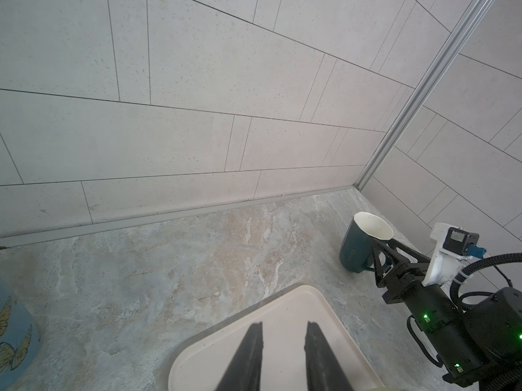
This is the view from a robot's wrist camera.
For the fingers to point straight at the tray located at (217, 354), how much horizontal and vertical travel is needed? A rough figure will do.
9 centimeters left and 22 centimeters down
